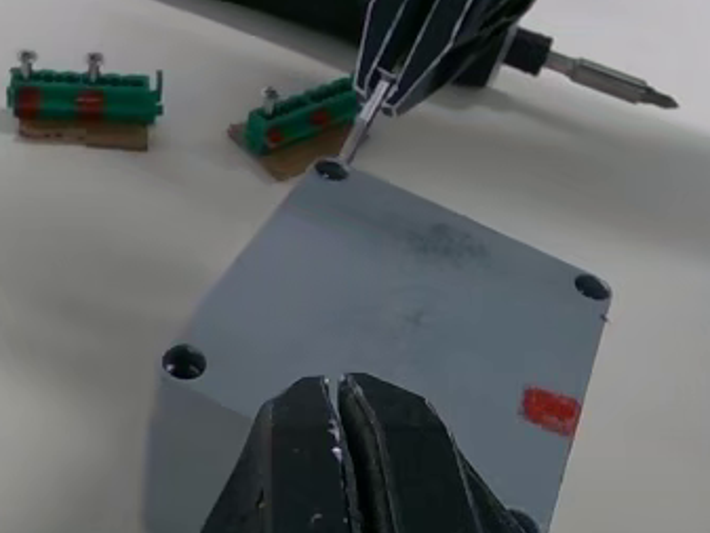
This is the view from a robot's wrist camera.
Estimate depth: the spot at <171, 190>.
~10.0 inches.
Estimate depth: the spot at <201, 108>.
~11.3 inches.
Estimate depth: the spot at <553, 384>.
~6.4 inches.
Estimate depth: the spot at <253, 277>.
~6.4 inches.
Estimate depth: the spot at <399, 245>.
~7.1 inches.
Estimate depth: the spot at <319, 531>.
~2.5 inches.
